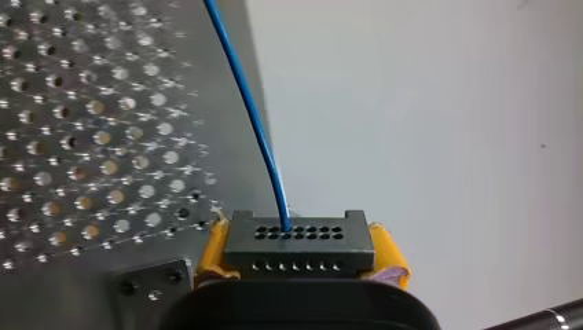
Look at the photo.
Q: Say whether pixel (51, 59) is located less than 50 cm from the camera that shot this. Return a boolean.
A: True
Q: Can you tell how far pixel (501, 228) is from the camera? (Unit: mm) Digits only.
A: 387
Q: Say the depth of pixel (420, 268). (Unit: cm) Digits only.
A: 37.0
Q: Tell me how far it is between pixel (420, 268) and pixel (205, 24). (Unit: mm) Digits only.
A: 269
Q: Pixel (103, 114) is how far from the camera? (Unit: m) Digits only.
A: 0.273
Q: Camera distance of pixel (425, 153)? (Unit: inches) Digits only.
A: 14.2
